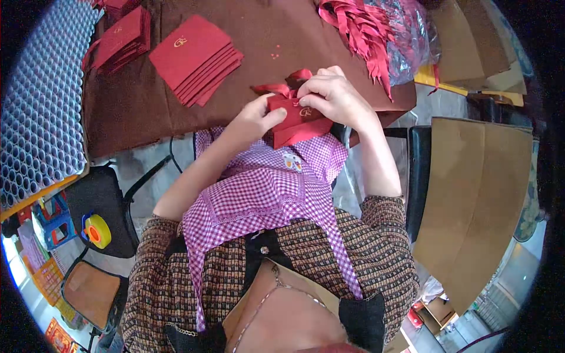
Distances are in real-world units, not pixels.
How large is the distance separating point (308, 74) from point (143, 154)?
94.3 cm

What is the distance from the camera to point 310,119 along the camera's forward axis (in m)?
0.348

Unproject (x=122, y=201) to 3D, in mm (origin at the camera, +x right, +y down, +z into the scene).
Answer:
(-521, 91, 454)

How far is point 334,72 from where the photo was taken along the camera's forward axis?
25.2cm

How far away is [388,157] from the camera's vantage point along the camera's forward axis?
27.6 cm

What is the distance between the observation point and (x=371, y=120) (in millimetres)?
239

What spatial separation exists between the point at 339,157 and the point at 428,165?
386mm

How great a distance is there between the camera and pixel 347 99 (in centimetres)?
22.4

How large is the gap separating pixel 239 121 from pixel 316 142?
0.209 metres

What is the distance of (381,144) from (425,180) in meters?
0.434

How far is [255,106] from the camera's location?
27.9cm

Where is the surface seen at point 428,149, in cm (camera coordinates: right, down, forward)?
(52.9, -8.9, 45.4)

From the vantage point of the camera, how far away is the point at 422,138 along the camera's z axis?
45.4 cm

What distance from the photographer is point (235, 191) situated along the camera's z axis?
25.3cm

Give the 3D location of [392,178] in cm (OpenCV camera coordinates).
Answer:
(22.1, 0.6, 28.9)

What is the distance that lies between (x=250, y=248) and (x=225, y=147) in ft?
0.512

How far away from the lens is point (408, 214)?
54.5cm
